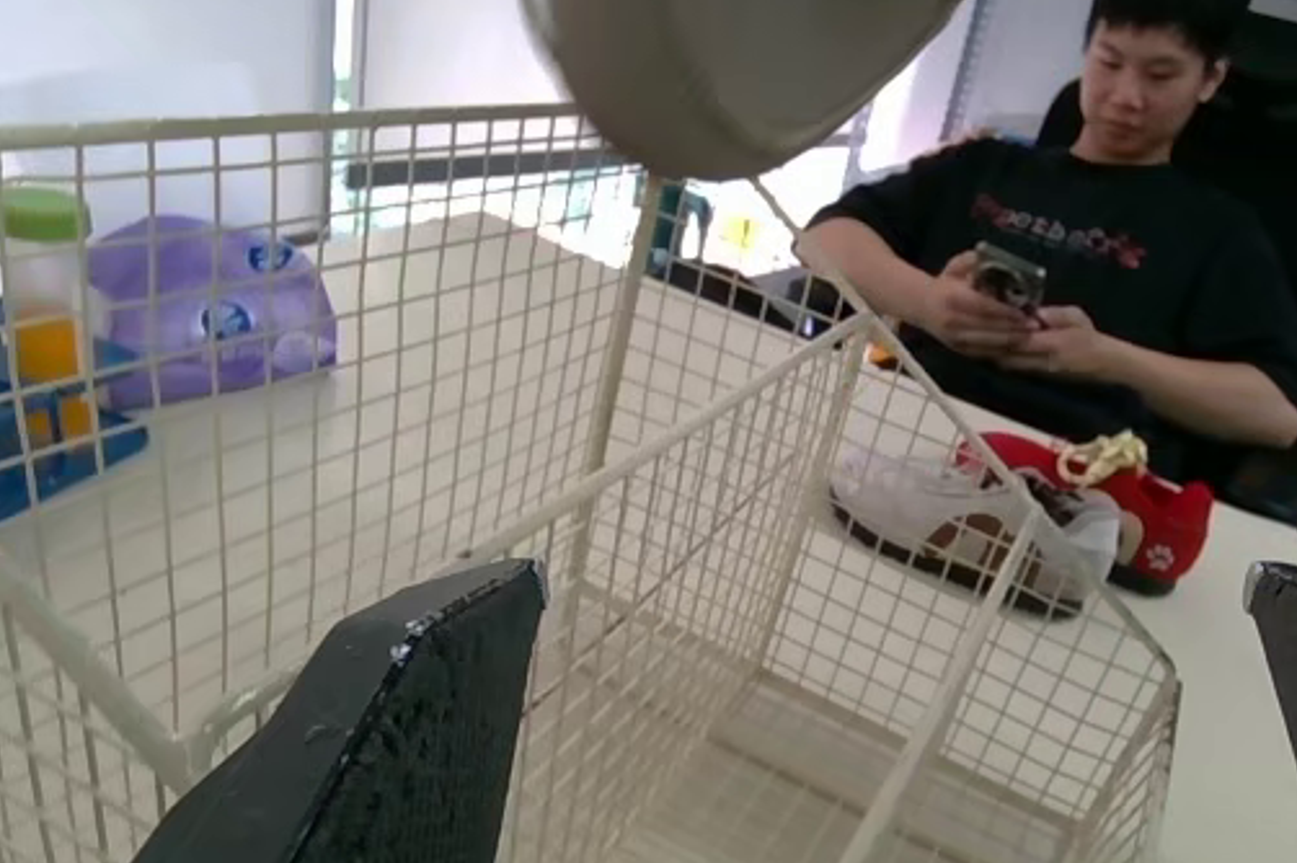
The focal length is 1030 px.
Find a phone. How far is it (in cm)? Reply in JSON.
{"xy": [1003, 277], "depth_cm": 104.4}
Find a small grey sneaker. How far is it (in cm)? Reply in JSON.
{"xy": [941, 518], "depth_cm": 55.3}
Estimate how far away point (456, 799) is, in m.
0.076
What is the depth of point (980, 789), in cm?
40.9
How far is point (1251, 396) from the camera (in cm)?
111.8
